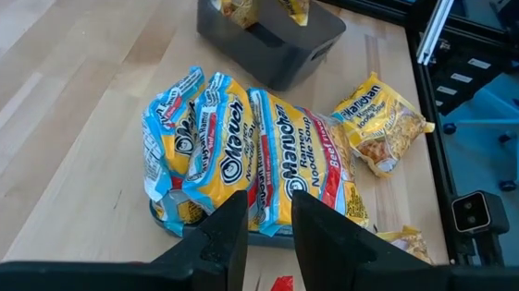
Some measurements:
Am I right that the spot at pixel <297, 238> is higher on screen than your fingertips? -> no
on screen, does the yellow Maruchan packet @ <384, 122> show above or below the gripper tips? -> above
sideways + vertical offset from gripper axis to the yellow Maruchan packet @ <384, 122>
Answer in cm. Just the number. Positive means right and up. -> [18.7, -5.0]
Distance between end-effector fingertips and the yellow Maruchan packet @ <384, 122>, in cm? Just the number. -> 36.0
